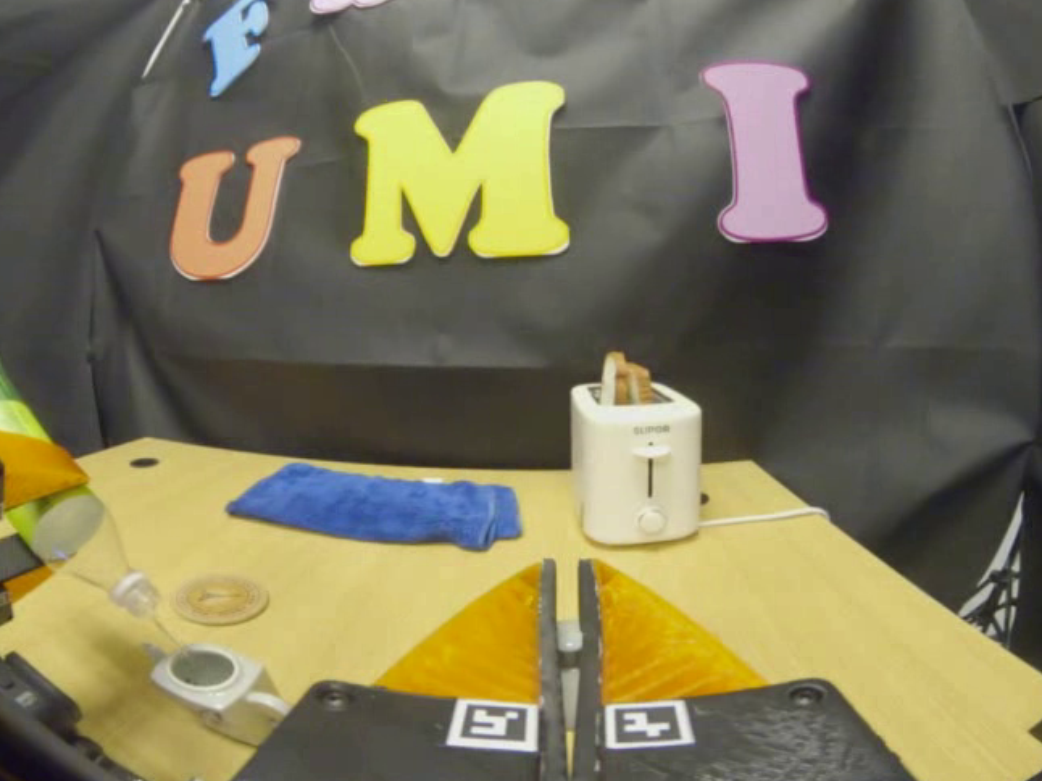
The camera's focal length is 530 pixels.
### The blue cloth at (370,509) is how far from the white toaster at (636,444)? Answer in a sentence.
The white toaster at (636,444) and the blue cloth at (370,509) are 34.3 cm apart.

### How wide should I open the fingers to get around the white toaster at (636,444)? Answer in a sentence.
The span of the white toaster at (636,444) from edge to edge is 13.0 cm.

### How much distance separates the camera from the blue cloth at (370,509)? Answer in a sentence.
The camera sees the blue cloth at (370,509) at a depth of 60.7 cm.

